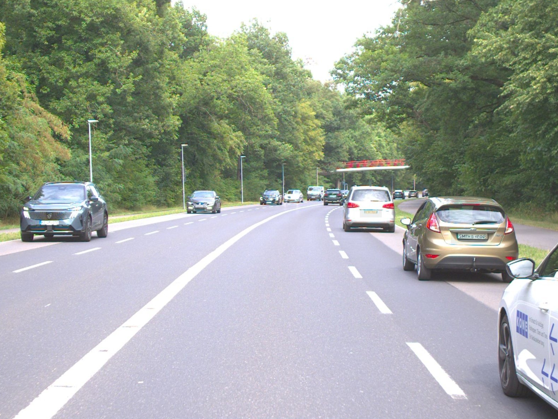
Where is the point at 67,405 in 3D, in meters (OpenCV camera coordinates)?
(-1.52, 1.40, 8.67)

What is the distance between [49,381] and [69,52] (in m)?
63.4

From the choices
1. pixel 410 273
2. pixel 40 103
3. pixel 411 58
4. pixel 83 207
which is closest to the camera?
pixel 410 273

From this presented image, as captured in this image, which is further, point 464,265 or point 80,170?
point 80,170

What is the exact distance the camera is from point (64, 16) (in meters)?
71.5

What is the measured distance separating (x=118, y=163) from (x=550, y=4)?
125 ft

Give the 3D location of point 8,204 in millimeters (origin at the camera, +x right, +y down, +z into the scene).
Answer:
(-12341, -215, 55005)

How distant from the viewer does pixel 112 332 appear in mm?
12956

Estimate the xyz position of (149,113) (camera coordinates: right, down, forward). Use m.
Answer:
(-8.58, -6.29, 79.65)

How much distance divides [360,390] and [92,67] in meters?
64.3

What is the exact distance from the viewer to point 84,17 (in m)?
70.9

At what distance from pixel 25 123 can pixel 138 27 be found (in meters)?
18.2

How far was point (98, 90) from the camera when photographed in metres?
71.1

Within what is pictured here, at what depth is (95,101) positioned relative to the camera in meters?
70.3

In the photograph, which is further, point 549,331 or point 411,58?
point 411,58

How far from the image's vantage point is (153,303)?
1637 cm

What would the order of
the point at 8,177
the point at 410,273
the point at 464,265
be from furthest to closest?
1. the point at 8,177
2. the point at 410,273
3. the point at 464,265

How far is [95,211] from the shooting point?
111 ft

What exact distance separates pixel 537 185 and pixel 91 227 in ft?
115

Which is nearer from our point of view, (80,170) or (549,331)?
(549,331)

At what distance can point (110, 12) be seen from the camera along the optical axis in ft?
229

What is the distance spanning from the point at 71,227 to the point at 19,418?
26.1 metres

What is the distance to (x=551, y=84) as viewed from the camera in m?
40.9
